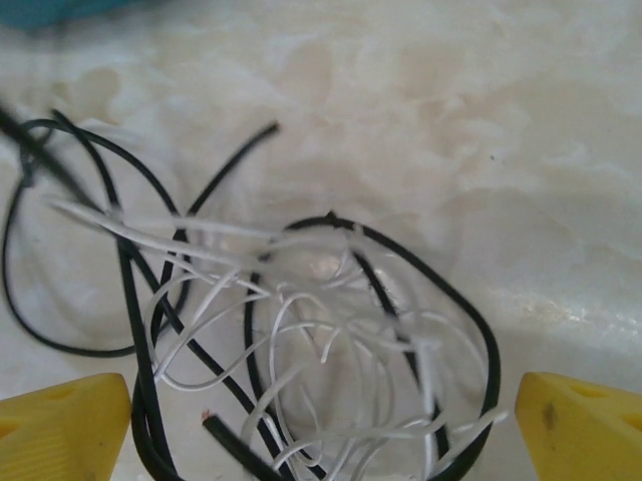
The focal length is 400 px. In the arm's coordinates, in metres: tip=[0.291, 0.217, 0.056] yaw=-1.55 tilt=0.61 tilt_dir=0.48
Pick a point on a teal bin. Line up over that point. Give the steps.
Teal bin: at (27, 19)
Where the gripper would land: (362, 357)
Gap right in the picture ≈ -0.140 m
Gap up in the picture ≈ 0.140 m
Picture right, in the arm's axes = (cos(yaw), sin(yaw)) = (cos(-1.55), sin(-1.55)) = (0.021, -1.000)
Picture up, in the arm's axes = (-sin(yaw), cos(yaw)) = (1.000, 0.021)
Move = gap right · picture right + gap up · picture up = -0.140 · (0.021, -1.000) + 0.140 · (1.000, 0.021) = (0.137, 0.143) m
New position = tip + move = (0.291, 0.217) + (0.137, 0.143) = (0.428, 0.360) m
Distance to move = √(0.137² + 0.143²) = 0.198 m
Lined up already (within 0.02 m)? 0.198 ≥ 0.02, so no
